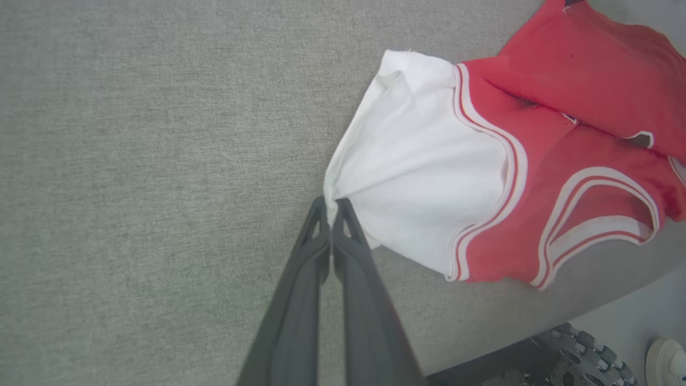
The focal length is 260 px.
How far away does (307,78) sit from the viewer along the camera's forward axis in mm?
172

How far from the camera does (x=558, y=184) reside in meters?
0.205

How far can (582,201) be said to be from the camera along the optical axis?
21.1 centimetres

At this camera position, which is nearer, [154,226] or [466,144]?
[154,226]

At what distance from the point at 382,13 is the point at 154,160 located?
0.616 ft

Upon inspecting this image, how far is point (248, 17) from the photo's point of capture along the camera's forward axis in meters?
0.174

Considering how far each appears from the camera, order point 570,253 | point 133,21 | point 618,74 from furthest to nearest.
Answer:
point 618,74
point 570,253
point 133,21

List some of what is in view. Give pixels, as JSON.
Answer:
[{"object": "white sleeve", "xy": [423, 177]}]

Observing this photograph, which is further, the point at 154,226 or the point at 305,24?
the point at 305,24

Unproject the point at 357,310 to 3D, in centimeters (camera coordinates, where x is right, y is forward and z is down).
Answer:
(0.3, 6.3, 3.0)

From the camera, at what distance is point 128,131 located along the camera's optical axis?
142mm

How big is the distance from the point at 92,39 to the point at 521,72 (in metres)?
0.294

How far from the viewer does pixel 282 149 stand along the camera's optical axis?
6.27 inches

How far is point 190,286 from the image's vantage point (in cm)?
13.7

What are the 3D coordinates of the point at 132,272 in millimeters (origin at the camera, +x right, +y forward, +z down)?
(-109, 131, 45)

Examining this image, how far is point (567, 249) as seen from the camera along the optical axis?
20.4cm

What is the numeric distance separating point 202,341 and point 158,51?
170 mm

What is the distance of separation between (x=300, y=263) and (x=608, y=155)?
0.296 m
